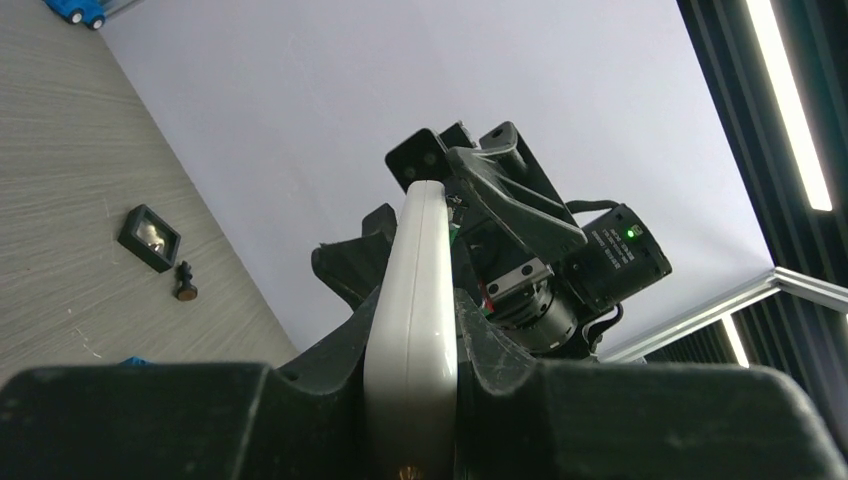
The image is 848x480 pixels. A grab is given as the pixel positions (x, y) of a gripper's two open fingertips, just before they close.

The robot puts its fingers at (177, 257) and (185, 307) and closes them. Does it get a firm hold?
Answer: Yes

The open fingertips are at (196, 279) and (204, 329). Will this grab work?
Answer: No

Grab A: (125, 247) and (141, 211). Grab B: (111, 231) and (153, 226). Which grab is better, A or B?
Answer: A

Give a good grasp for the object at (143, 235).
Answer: [[114, 228], [167, 277]]

